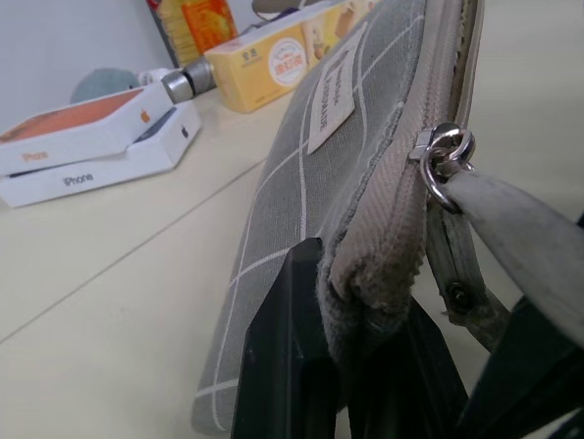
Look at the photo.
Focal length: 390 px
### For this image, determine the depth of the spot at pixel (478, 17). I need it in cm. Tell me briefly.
9.9 centimeters from the camera.

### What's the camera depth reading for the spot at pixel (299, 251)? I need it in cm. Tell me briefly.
I'd say 7.9 centimeters.

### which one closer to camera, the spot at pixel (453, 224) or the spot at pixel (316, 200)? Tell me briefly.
The spot at pixel (453, 224), by the look of it.

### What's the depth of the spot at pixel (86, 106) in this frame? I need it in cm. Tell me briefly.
That's 37.3 centimeters.

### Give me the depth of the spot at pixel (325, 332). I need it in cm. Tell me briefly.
Somewhere near 6.0 centimeters.

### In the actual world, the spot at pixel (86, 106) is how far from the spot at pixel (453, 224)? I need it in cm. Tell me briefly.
Straight line: 39.3 centimeters.

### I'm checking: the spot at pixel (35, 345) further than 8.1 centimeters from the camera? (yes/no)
yes

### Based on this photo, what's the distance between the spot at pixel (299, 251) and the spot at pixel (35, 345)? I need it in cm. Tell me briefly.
Estimated: 18.4 centimeters.

